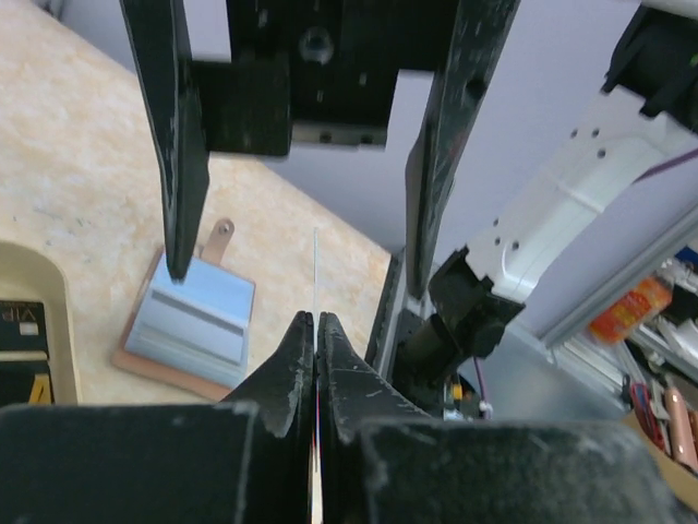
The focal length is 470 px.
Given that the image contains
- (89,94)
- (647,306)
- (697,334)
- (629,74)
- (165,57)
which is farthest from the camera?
(697,334)

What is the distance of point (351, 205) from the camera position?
82.0cm

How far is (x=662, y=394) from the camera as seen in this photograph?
0.73m

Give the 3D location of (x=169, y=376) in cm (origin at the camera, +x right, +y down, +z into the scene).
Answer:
(-13.7, 8.7, 35.0)

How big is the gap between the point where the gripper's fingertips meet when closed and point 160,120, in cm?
9.4

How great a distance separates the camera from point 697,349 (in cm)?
126.0

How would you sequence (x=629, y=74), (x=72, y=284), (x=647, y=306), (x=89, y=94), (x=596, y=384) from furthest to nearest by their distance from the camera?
(x=647, y=306) > (x=596, y=384) > (x=89, y=94) > (x=629, y=74) > (x=72, y=284)

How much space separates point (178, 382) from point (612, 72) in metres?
0.43

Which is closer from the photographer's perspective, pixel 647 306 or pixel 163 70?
pixel 163 70

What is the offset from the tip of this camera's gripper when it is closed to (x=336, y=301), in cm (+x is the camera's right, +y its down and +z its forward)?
(-0.6, 2.9, 42.3)

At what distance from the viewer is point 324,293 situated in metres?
0.57

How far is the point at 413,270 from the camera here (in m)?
0.18

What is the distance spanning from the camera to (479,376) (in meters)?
0.61

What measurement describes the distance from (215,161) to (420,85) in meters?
0.33

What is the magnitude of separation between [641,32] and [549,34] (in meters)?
0.32

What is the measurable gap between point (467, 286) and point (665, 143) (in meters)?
0.20

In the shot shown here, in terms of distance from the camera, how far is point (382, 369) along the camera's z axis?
0.52 meters

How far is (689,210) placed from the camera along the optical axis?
719 mm

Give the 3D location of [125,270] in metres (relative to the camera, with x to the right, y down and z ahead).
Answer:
(-0.201, 0.007, 0.409)

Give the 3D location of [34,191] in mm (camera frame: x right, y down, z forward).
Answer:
(-290, -65, 411)

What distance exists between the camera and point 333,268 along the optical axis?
627mm

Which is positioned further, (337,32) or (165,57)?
(337,32)

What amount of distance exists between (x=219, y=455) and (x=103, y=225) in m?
0.46

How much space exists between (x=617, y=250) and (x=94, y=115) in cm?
78.5

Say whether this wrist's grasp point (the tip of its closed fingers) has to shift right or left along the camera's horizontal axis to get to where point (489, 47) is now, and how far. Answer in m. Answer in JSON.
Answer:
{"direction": "right", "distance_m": 0.059}

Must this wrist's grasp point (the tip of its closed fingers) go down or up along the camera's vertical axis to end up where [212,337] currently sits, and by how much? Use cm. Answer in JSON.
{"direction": "down", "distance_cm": 4.4}
